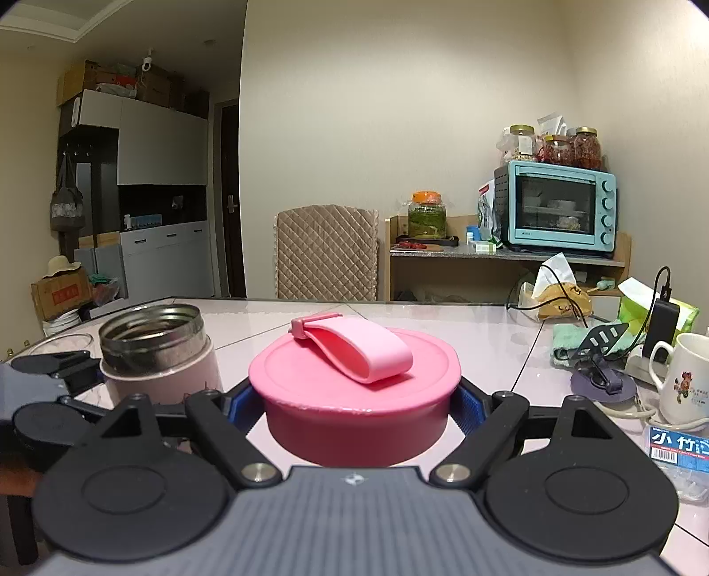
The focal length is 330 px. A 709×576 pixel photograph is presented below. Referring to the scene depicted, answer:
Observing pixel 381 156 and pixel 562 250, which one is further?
pixel 381 156

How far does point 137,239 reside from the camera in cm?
209.9

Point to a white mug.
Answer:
(683, 376)

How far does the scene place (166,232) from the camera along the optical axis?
7.968 ft

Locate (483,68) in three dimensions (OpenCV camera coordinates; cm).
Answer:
(55.5, -100.7, 110.7)

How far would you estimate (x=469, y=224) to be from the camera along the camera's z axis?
1.286 m

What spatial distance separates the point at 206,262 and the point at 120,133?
61.34 inches

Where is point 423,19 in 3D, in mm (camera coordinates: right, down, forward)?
(309, -1277, 1084)

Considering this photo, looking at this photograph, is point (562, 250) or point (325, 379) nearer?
point (325, 379)

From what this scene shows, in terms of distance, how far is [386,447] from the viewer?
101 millimetres

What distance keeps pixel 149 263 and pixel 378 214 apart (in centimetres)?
196.9

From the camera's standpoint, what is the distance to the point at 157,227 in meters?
2.324

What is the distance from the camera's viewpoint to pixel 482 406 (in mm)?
100

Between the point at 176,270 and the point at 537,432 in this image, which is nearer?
the point at 537,432

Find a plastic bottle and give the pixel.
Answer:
(678, 447)

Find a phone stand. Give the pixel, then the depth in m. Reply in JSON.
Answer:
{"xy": [602, 355], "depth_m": 0.324}

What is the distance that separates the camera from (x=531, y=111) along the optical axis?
1113mm

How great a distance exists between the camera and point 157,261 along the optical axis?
2.345 meters

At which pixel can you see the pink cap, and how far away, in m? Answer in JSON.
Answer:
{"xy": [354, 389], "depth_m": 0.109}

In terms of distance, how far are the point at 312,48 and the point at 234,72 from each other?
174.4 centimetres

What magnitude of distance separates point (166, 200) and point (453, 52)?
267.9 cm
